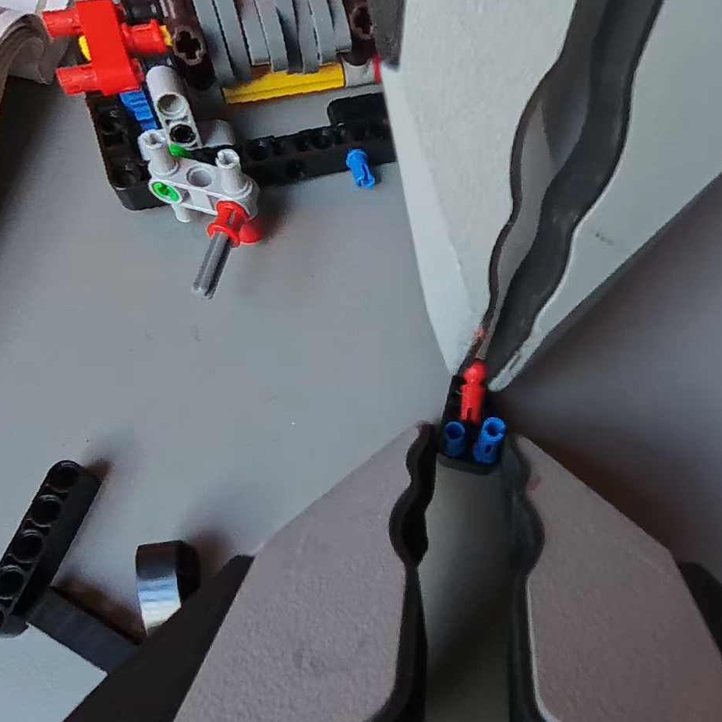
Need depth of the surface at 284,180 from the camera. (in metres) Estimated at 0.185 metres.
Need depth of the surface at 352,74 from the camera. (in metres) Estimated at 0.194 metres.
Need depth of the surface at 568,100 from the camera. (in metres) Estimated at 0.176 metres.
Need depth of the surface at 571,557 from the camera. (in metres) Estimated at 0.087 metres.
